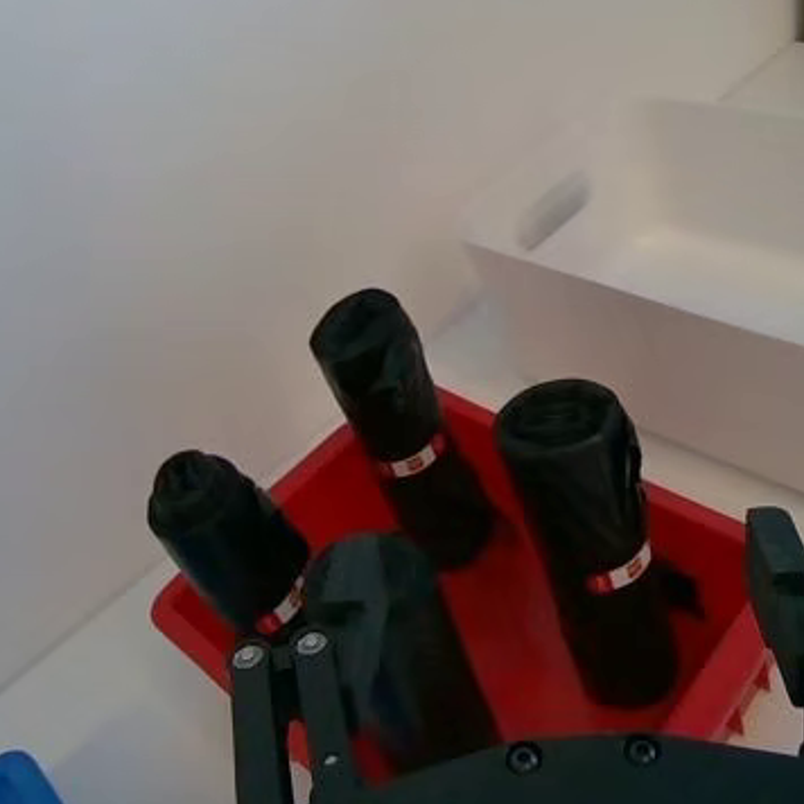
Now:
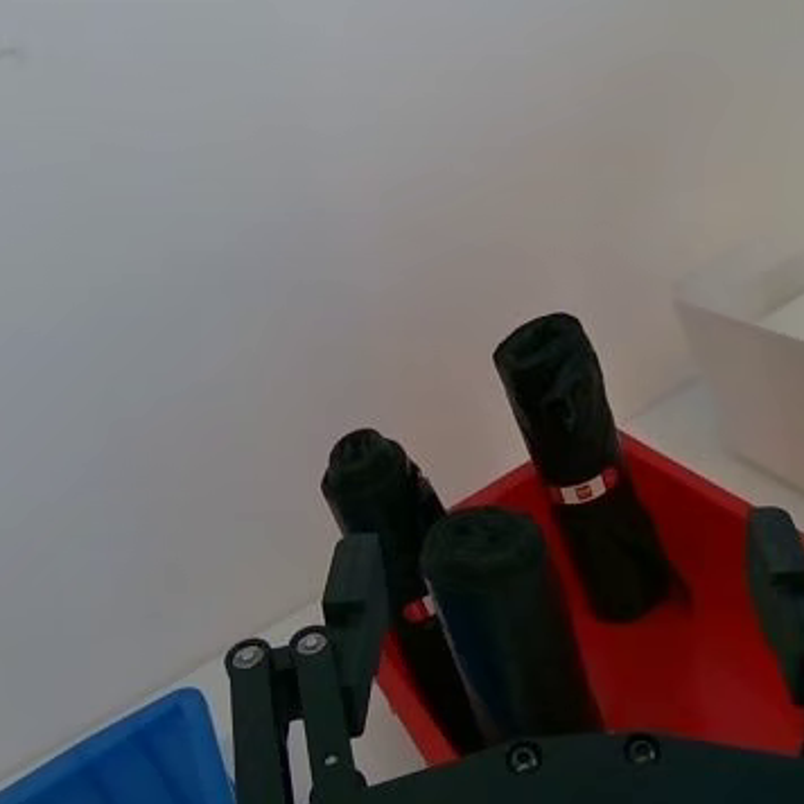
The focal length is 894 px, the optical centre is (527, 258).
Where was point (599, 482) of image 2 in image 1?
[429, 451]
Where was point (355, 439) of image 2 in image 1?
[178, 465]
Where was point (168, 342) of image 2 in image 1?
out of view
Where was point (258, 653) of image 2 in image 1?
on the gripper
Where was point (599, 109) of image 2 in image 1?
[367, 42]
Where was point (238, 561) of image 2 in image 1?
[22, 580]
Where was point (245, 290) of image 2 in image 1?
out of view
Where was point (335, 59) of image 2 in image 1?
[65, 10]
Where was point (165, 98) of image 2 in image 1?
out of view
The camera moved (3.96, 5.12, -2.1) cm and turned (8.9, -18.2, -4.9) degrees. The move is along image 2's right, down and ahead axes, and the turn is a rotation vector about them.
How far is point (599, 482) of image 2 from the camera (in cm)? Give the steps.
Same point in image 1: (429, 451)
Lens distortion: small
Without the rotation = (429, 451) rotated by (-8.9, 18.2, 4.9) degrees = (695, 610)
Shift in y = 610 − 482 = 128 px
Pixels from centre = 610 − 258 = 352 px
Depth = (focal length × move down − pixels from centre × move ahead) / shift = (894 × 5.12 − 352 × (-2.1)) / 128 = (4577.28 − (-739.2)) / 128 = 5316.48 / 128 = 41.5 cm
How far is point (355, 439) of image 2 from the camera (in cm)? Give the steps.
Same point in image 1: (178, 465)
Lens distortion: small
Without the rotation = (178, 465) rotated by (-8.9, 18.2, 4.9) degrees = (449, 579)
Shift in y = 579 − 439 = 140 px
Pixels from centre = 579 − 258 = 321 px
Depth = (focal length × move down − pixels from centre × move ahead) / shift = (894 × 5.12 − 321 × (-2.1)) / 140 = (4577.28 − (-674.1)) / 140 = 5251.38 / 140 = 37.5 cm
